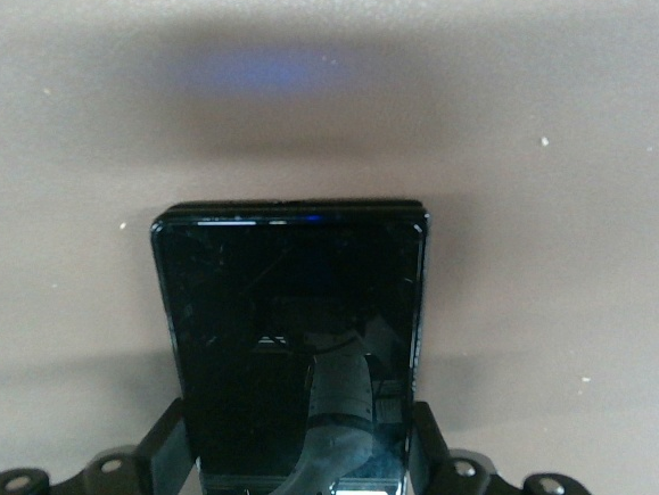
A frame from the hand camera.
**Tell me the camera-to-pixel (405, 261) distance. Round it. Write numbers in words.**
eleven centimetres

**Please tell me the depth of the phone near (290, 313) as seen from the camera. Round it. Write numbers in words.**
twelve centimetres

